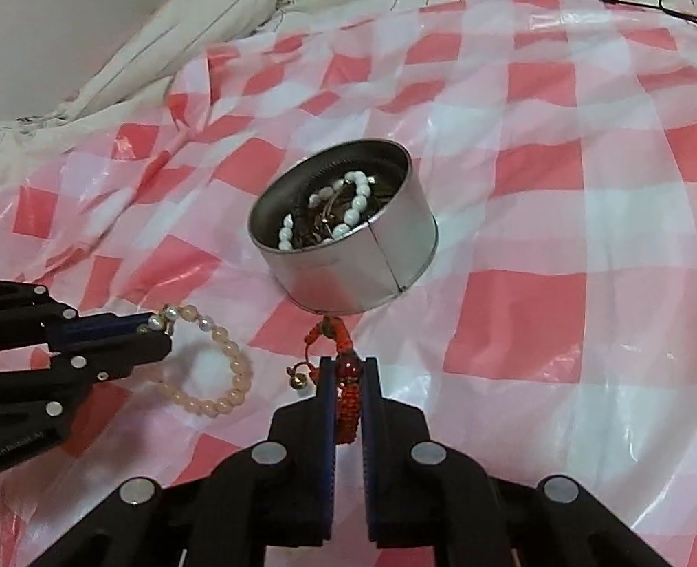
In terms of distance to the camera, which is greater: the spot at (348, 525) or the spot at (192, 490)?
spot at (348, 525)
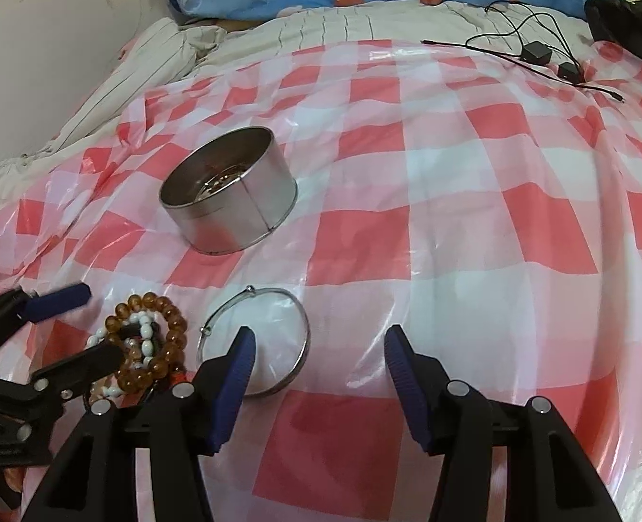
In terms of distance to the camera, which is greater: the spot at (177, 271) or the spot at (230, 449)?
spot at (177, 271)
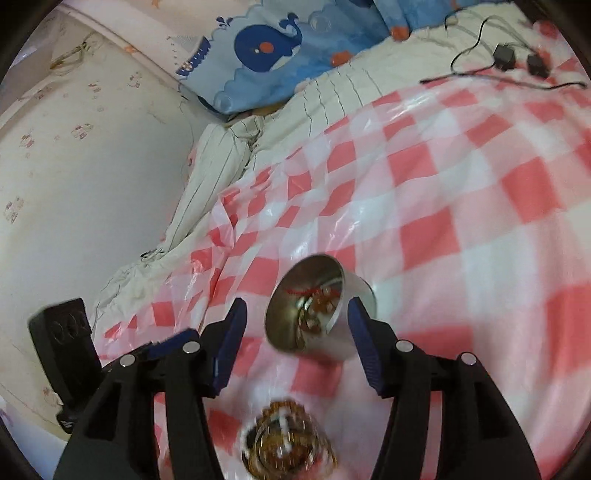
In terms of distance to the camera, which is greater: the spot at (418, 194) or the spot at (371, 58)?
spot at (371, 58)
